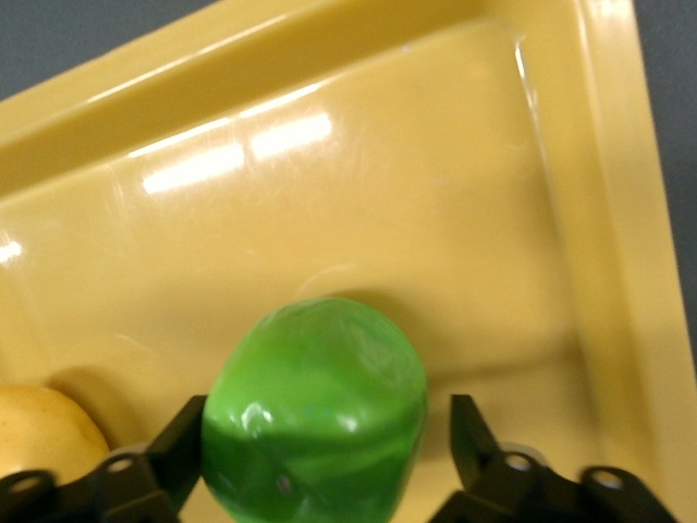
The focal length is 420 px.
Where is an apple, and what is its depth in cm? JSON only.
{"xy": [316, 420], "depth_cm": 11.7}
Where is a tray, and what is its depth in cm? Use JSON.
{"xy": [327, 218], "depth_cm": 16.0}
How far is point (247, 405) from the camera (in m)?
0.121
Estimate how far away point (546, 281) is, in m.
0.151
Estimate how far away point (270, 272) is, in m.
0.169
